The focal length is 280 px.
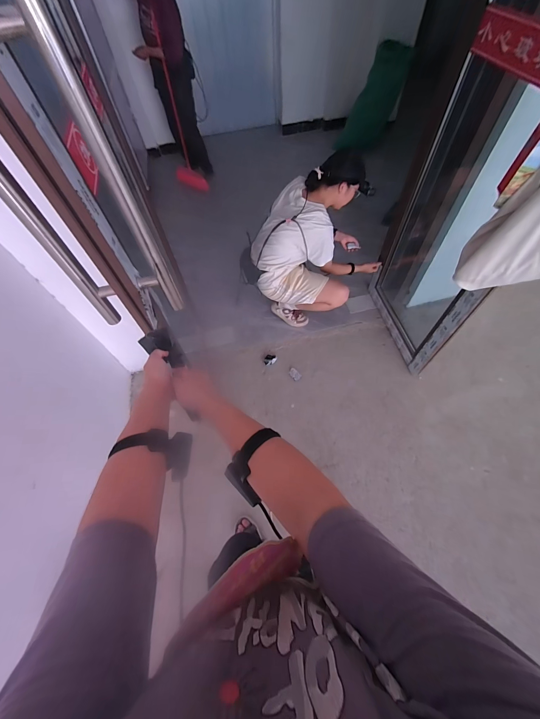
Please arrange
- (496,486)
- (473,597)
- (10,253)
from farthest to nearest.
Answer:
(496,486) → (473,597) → (10,253)

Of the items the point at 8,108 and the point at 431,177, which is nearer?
the point at 8,108

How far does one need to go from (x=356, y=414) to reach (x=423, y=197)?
121.0cm

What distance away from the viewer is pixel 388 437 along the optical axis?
1.527 m

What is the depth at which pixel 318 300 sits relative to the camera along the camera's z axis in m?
1.563

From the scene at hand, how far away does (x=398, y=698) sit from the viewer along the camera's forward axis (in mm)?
180

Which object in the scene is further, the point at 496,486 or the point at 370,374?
the point at 370,374

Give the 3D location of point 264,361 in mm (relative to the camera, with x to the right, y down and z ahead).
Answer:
(-36, 13, 1725)

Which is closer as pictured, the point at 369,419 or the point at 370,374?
the point at 369,419

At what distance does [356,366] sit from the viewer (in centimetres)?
186.7

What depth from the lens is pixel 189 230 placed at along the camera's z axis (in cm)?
222.0

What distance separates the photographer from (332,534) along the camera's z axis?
0.272 metres

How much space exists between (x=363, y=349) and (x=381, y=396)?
13.37 inches

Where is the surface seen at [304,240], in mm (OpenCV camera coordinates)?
(174, -599, 1415)

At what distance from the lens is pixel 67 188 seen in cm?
45.1

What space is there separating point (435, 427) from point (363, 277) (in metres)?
1.035

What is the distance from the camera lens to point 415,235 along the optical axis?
1.617 metres

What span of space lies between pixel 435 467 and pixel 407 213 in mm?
1318

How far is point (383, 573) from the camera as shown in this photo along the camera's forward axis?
0.230 m

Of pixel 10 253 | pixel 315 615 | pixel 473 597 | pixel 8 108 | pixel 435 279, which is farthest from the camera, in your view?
pixel 435 279

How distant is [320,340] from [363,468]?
2.733 ft

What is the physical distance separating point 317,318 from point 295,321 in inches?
6.69

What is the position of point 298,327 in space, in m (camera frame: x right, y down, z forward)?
(0.192, -0.212, 1.894)
